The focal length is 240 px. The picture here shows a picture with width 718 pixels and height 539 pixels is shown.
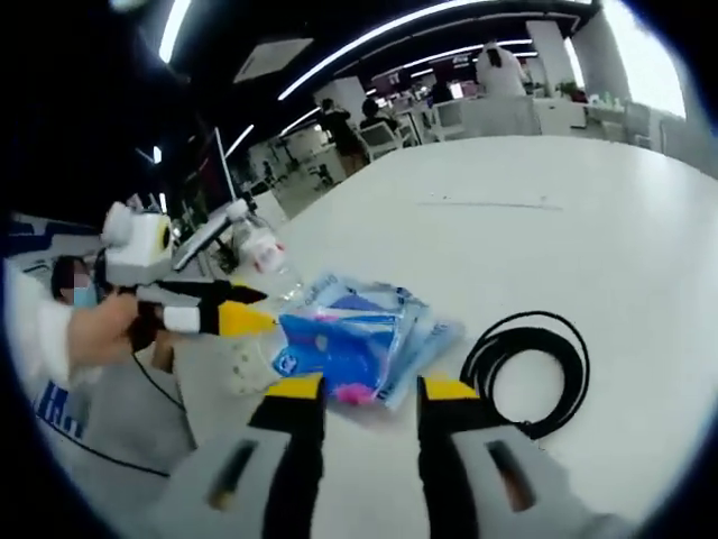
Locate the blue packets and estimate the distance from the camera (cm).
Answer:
(359, 337), 20.3 cm

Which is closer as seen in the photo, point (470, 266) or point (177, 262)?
point (470, 266)

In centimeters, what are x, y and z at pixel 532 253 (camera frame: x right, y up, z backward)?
(20.5, 2.4, -24.2)

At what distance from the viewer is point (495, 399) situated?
0.147 meters

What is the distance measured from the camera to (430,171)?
0.609m

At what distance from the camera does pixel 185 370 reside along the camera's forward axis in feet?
1.083

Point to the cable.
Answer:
(527, 365)

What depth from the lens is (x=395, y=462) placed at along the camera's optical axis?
13.8 cm

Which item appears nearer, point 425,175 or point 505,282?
point 505,282

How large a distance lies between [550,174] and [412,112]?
3291 mm

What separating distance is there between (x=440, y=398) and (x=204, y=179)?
0.895m

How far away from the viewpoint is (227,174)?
0.510 metres

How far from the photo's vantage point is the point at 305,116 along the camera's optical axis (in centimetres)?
472.3

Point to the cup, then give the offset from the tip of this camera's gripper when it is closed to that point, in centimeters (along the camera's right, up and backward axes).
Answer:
(241,362), offset (-14.6, -4.0, -8.4)

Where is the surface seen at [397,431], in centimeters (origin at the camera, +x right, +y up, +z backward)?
(2.4, -13.0, -15.9)

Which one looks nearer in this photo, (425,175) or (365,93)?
(425,175)

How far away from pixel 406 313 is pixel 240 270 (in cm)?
53.8

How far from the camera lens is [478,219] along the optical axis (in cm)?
34.2

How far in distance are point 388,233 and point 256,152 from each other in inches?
237.85

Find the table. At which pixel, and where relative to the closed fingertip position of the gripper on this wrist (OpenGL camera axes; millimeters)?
(537, 213), offset (256, 148, -165)

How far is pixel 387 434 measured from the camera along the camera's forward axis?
160mm
